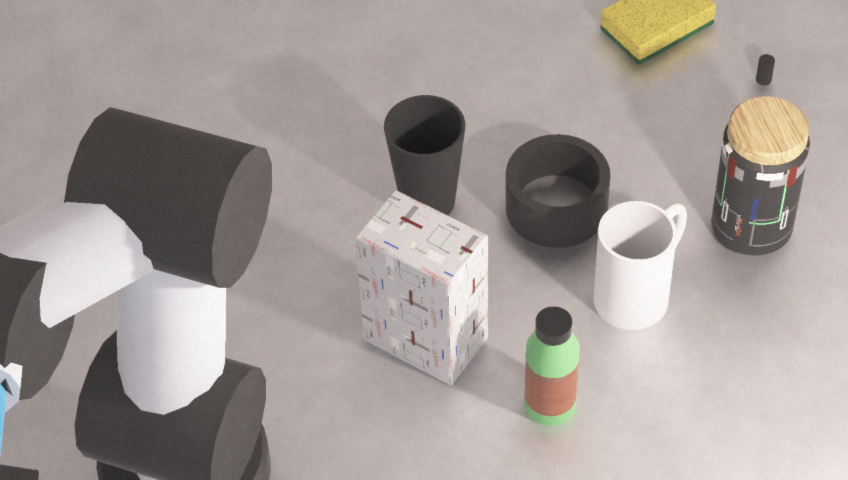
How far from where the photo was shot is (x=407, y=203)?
63.42 inches

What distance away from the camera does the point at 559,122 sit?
185.6cm

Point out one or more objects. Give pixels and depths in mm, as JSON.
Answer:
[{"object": "bottle", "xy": [551, 368], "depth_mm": 1580}, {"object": "cup", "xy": [426, 135], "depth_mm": 1770}]

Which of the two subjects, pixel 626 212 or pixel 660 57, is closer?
pixel 626 212

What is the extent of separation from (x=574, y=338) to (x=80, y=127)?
0.567 meters

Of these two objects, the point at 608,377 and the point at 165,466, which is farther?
the point at 608,377

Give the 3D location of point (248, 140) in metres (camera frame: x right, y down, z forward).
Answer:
(-0.167, -0.095, 1.853)

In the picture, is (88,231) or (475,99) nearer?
(88,231)

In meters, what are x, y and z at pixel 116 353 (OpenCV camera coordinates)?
(-0.242, 0.089, 1.527)

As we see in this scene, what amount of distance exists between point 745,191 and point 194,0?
0.620 m

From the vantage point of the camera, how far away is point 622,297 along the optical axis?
1.672 meters

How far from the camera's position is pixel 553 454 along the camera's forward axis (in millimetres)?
1631

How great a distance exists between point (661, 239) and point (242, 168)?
45.5cm

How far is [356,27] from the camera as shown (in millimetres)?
1940

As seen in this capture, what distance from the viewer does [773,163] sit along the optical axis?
1.648 m

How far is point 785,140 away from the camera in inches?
64.93

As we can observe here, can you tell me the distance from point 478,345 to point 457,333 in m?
0.066

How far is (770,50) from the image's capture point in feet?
6.254
